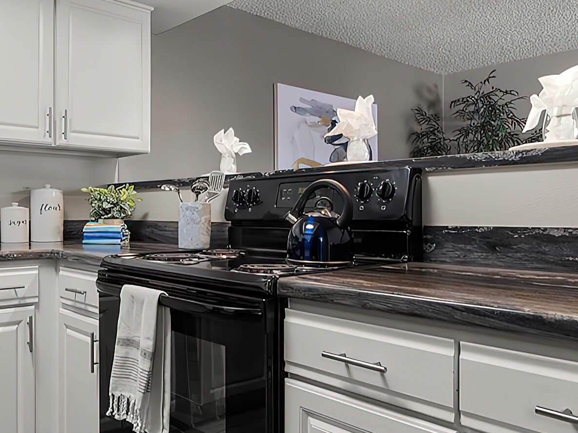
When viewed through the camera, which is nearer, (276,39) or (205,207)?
(205,207)

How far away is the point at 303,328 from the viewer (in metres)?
1.18

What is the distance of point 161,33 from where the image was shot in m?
3.19

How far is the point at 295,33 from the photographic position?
14.3 feet

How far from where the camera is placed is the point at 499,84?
5.54 meters

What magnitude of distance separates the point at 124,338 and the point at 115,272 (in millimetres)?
218

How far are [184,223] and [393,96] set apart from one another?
3.93 meters

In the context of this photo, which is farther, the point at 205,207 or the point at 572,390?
the point at 205,207

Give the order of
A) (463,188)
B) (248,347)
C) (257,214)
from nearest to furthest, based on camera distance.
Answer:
(248,347) < (463,188) < (257,214)

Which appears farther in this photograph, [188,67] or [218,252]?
[188,67]

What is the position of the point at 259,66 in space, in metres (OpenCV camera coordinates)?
(-0.24, -1.09, 3.98)

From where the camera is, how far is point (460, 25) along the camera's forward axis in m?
4.69

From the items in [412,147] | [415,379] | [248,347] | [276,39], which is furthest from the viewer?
[412,147]

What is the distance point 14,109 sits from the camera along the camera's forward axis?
2.19 metres

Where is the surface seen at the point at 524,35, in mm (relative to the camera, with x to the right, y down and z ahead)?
(1896, -1512, 4995)

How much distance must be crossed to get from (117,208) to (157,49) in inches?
51.1

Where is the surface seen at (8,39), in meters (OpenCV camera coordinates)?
(-1.21, -0.77, 2.17)

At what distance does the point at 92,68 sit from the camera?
2.47 m

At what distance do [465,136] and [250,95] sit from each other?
95.2 inches

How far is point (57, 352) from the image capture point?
1.94 meters

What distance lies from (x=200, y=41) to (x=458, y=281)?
278 cm

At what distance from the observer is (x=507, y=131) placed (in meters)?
5.23

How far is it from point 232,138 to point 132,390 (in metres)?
1.26
